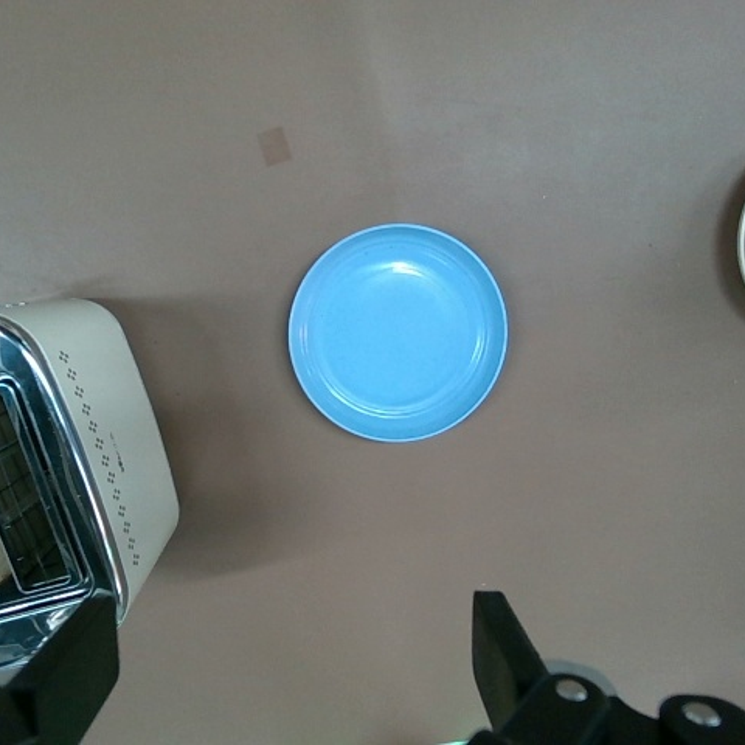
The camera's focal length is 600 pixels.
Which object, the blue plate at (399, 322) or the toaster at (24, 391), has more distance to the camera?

blue plate

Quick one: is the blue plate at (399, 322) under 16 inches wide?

Yes

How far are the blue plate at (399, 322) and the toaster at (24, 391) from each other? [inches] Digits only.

12.5

